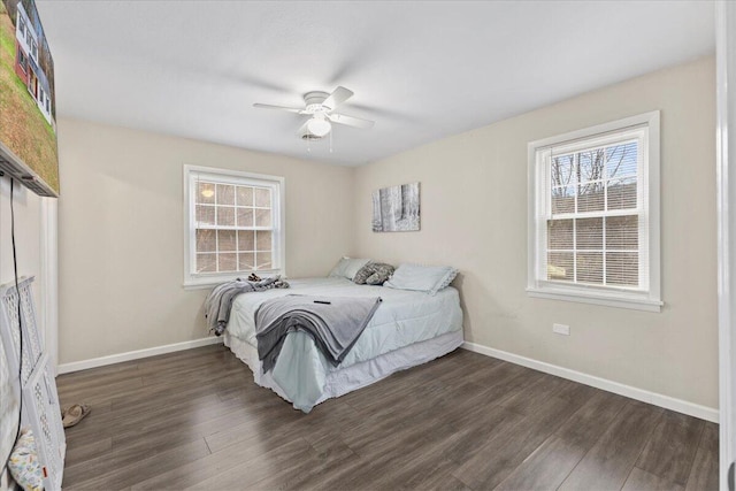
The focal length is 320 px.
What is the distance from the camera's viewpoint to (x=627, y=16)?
71.6 inches

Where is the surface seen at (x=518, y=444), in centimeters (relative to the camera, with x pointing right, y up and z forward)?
(92, -122, 196)

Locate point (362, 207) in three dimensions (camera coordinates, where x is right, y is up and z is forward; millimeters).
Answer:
(-83, 612, 5184)

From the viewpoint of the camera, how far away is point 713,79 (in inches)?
86.4

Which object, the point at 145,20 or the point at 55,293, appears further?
the point at 55,293

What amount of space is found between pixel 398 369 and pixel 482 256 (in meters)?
1.52

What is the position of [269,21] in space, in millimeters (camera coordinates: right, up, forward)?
(-569, 1297, 1858)

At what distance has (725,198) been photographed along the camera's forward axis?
1.46 ft

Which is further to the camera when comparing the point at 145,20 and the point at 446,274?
the point at 446,274

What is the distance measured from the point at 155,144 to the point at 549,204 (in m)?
4.20

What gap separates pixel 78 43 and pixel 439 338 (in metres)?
3.72

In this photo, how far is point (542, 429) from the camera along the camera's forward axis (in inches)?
83.1

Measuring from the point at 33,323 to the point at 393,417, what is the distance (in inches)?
88.5

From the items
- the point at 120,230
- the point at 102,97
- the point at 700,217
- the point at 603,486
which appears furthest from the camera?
the point at 120,230

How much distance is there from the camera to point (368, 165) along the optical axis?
5.06 meters

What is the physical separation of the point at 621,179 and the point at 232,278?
4.19 m

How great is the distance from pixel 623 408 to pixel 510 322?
3.66ft

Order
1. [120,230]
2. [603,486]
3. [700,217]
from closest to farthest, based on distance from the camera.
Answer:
[603,486]
[700,217]
[120,230]

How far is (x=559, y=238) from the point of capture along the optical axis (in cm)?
303

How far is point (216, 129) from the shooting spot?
3.49 m

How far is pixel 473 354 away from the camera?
352 cm

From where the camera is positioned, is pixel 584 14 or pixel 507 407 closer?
pixel 584 14

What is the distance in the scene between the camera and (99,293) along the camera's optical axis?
327cm
